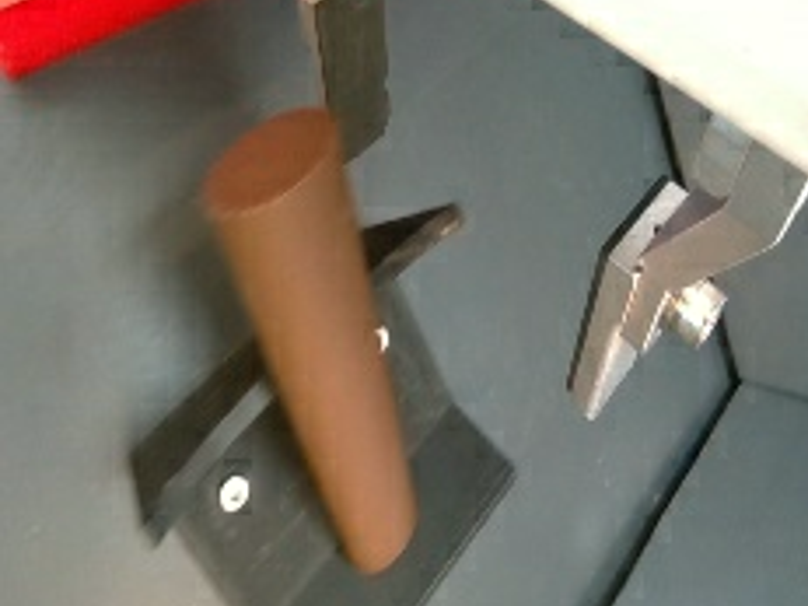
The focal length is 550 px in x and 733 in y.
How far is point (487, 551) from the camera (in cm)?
29.3
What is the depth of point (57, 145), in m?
0.187
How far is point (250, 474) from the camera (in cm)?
21.8
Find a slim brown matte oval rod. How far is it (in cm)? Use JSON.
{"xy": [278, 201], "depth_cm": 11.7}
